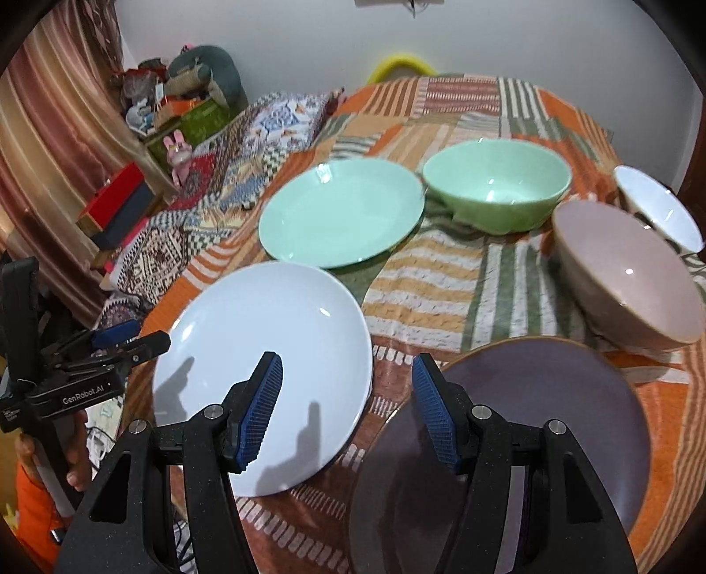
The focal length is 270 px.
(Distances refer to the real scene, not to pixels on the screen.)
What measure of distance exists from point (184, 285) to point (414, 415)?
1.125ft

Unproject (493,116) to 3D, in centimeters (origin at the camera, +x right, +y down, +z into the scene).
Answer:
(28.9, -34.4, 39.1)

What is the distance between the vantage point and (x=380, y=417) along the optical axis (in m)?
0.156

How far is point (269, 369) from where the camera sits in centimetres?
10.1

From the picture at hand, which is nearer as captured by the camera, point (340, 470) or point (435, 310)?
point (340, 470)

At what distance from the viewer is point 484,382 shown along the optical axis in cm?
13.3

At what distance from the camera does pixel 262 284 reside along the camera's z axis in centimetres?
23.8

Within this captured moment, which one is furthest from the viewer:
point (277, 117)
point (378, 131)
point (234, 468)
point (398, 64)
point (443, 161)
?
point (398, 64)

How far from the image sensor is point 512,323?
150 mm

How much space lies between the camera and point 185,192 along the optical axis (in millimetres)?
726

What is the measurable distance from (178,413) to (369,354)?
16.5cm

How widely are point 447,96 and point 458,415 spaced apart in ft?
2.187

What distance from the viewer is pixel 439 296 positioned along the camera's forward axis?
7.50 inches

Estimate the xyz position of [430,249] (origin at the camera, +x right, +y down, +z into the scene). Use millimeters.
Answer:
(72, -37, 220)

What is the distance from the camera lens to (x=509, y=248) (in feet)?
0.599

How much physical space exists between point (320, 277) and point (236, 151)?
61.6 cm

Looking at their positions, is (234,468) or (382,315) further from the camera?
(382,315)

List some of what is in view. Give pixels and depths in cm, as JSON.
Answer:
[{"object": "patchwork-covered counter", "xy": [441, 283], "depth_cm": 19.6}]
